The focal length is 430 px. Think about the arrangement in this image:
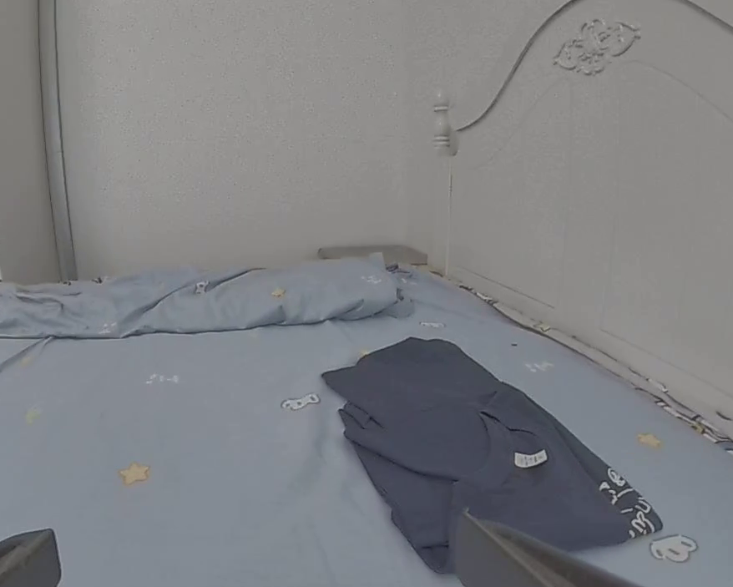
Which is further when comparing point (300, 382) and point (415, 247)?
point (415, 247)

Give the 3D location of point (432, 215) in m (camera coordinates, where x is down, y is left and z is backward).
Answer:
(-0.263, -0.225, -1.494)

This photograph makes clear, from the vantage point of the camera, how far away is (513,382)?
2.175ft

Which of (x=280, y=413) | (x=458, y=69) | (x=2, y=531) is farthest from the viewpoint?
(x=458, y=69)

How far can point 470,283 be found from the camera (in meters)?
1.27

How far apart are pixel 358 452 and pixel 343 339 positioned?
370mm

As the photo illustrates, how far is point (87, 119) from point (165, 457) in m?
1.76

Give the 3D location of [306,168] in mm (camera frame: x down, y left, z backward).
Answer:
(-544, 243, -1843)

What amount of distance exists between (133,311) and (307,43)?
4.820 ft

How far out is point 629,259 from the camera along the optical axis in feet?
2.35

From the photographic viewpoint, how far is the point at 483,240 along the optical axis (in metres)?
1.19

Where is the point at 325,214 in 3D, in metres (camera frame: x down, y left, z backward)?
(-0.350, 0.174, -1.906)

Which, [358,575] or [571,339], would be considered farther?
[571,339]

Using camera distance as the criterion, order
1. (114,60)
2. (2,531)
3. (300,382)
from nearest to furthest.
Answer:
(2,531) → (300,382) → (114,60)

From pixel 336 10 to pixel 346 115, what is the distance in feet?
1.56

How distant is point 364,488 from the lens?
1.325ft

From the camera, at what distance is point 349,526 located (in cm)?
35.2

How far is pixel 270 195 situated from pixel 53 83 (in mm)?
1105

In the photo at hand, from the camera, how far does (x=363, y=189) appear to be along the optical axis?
1927mm

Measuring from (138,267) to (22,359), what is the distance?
121.9 centimetres

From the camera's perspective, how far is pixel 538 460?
1.418 feet

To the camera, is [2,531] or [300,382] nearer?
[2,531]

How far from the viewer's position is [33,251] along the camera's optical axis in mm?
1389
